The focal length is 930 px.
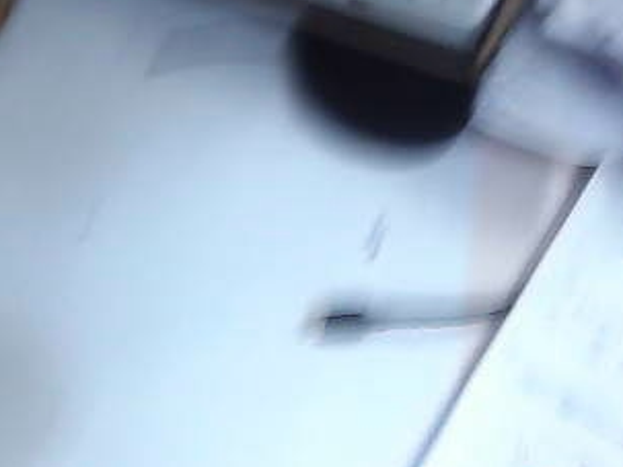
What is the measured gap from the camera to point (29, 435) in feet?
1.127

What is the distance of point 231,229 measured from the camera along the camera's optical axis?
1.366ft

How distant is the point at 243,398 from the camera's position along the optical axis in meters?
0.371

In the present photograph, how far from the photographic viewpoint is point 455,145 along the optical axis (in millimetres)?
477

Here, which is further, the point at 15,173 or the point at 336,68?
the point at 336,68

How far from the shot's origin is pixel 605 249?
457mm

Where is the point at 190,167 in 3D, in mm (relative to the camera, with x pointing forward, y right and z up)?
(431, -56, 31)

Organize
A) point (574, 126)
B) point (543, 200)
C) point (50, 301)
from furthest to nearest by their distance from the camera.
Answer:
point (543, 200)
point (574, 126)
point (50, 301)

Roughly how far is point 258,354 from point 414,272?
0.086 meters

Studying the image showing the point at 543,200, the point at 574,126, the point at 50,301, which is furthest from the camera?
the point at 543,200

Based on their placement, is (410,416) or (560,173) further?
(560,173)

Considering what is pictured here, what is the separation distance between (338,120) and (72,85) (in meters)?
0.132

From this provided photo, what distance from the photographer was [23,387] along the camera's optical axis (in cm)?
35.3

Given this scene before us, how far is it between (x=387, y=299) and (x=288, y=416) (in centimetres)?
7.3

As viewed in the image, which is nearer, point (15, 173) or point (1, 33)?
point (15, 173)

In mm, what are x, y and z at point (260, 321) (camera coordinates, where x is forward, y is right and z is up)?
(393, -22, -37)

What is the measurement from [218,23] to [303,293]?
6.63 inches

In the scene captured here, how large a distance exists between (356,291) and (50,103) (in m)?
0.169

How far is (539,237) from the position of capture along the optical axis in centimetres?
45.5

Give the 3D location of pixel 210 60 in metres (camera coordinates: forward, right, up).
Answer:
(0.474, -0.052, 0.089)

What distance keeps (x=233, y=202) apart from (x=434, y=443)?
0.136 m

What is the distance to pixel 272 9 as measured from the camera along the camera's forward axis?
50.7 centimetres

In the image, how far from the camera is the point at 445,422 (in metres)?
0.385
